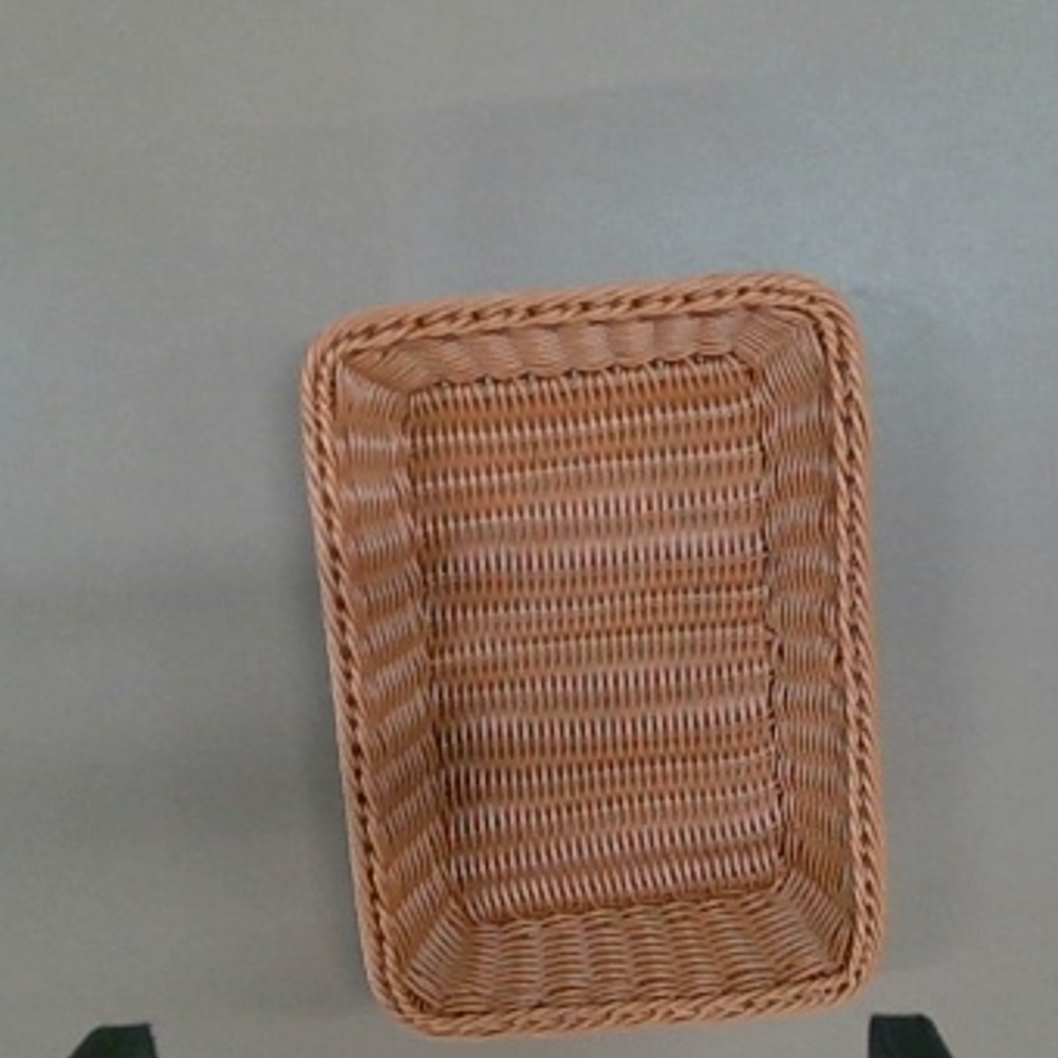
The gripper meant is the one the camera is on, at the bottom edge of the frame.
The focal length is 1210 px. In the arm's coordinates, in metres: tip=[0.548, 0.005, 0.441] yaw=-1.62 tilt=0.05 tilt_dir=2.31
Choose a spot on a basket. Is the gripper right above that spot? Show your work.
Basket: at (592, 496)
Where the gripper would land: (597, 588)
Error right in the image ≈ -0.001 m
Error up in the image ≈ 0.045 m
Image right, in the arm's axes = (cos(yaw), sin(yaw)) = (cos(-1.62), sin(-1.62)) = (-0.049, -0.999)
Image up, in the arm's axes = (-sin(yaw), cos(yaw)) = (0.999, -0.049)
Move = error right × image right + error up × image up = -0.001 × (-0.049, -0.999) + 0.045 × (0.999, -0.049) = (0.045, -0.001) m
Goal = tip + move = (0.548, 0.005) + (0.045, -0.001) = (0.593, 0.004) m
Distance to move = √(0.045² + (-0.001)²) = 0.045 m
Lined up (within 0.02 m)? 0.045 ≥ 0.02, so no
